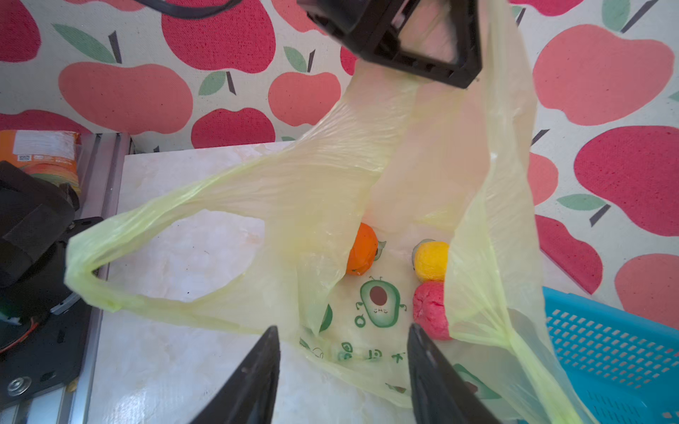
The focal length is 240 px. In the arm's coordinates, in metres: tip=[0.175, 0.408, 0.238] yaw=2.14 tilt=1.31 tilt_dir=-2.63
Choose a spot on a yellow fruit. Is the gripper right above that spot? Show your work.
Yellow fruit: at (432, 258)
Where the gripper would land: below the image
Error right in the image ≈ 0.161 m
Error up in the image ≈ 0.161 m
Image right, in the arm's axes = (cos(yaw), sin(yaw)) = (cos(2.14), sin(2.14)) = (-0.539, 0.842)
Image up, in the arm's axes = (-sin(yaw), cos(yaw)) = (-0.842, -0.539)
Move = error right * image right + error up * image up = 0.161 * (-0.539, 0.842) + 0.161 * (-0.842, -0.539) = (-0.222, 0.049) m
Goal = tip + move = (0.175, 0.408) + (-0.222, 0.049) = (-0.047, 0.457) m
Length of the move = sqrt((-0.222)^2 + 0.049^2) = 0.227 m
Lined up (within 0.02 m)? 0.227 >= 0.02, so no
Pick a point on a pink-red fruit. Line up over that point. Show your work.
Pink-red fruit: at (430, 310)
Where the gripper would land: below the image
Error right in the image ≈ 0.147 m
Error up in the image ≈ 0.098 m
Image right, in the arm's axes = (cos(yaw), sin(yaw)) = (cos(2.14), sin(2.14)) = (-0.539, 0.842)
Image up, in the arm's axes = (-sin(yaw), cos(yaw)) = (-0.842, -0.539)
Move = error right * image right + error up * image up = 0.147 * (-0.539, 0.842) + 0.098 * (-0.842, -0.539) = (-0.162, 0.071) m
Goal = tip + move = (0.175, 0.408) + (-0.162, 0.071) = (0.013, 0.479) m
Length of the move = sqrt((-0.162)^2 + 0.071^2) = 0.177 m
Lined up before the move (within 0.02 m)? 0.177 >= 0.02, so no
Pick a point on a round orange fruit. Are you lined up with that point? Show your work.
Round orange fruit: at (362, 250)
Where the gripper would land: below the image
Error right in the image ≈ 0.063 m
Error up in the image ≈ 0.167 m
Image right, in the arm's axes = (cos(yaw), sin(yaw)) = (cos(2.14), sin(2.14)) = (-0.539, 0.842)
Image up, in the arm's axes = (-sin(yaw), cos(yaw)) = (-0.842, -0.539)
Move = error right * image right + error up * image up = 0.063 * (-0.539, 0.842) + 0.167 * (-0.842, -0.539) = (-0.175, -0.037) m
Goal = tip + move = (0.175, 0.408) + (-0.175, -0.037) = (0.000, 0.371) m
Length of the move = sqrt((-0.175)^2 + (-0.037)^2) = 0.179 m
Lined up (within 0.02 m)? 0.179 >= 0.02, so no
